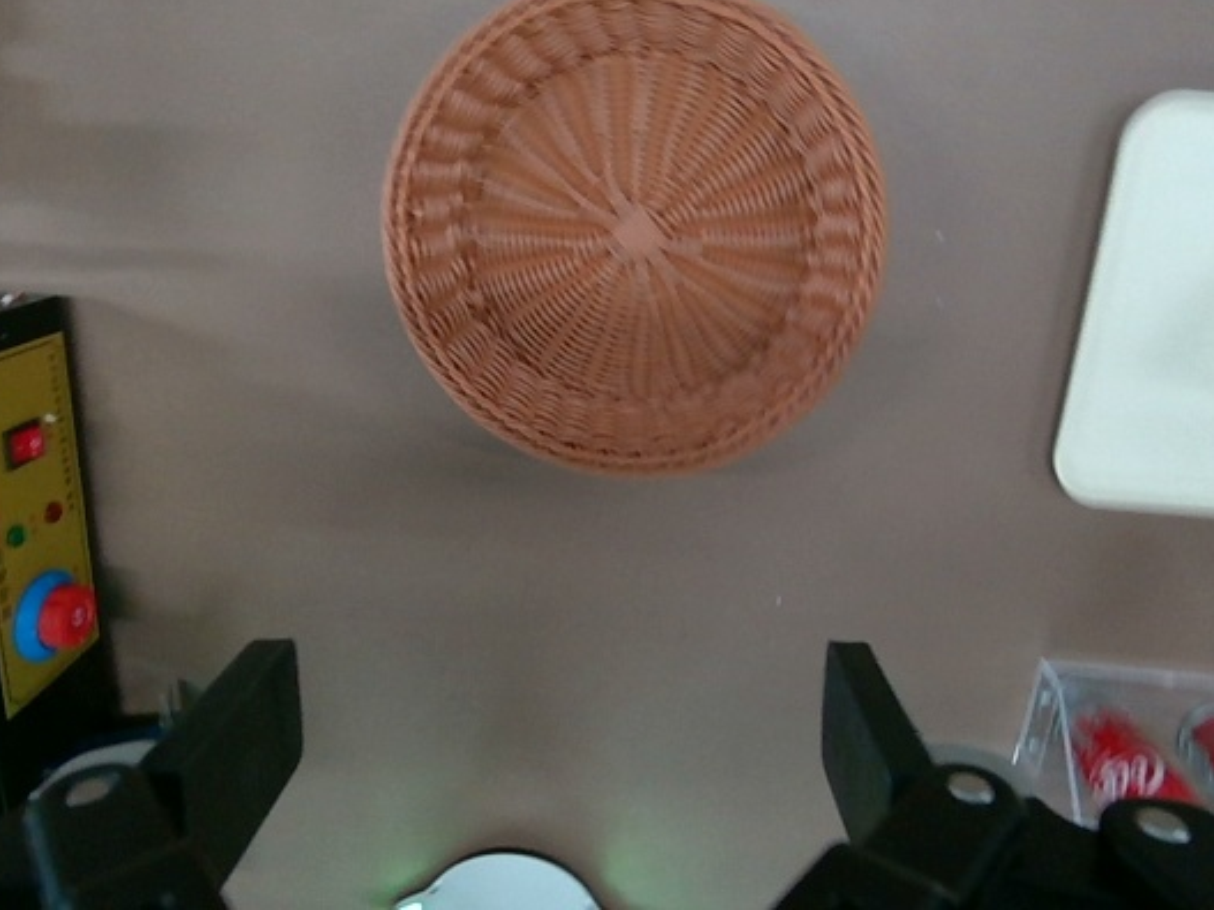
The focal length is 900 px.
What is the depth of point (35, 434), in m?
0.57
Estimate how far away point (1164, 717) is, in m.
0.65
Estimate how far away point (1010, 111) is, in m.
0.55
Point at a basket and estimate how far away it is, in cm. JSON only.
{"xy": [636, 190], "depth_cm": 56.0}
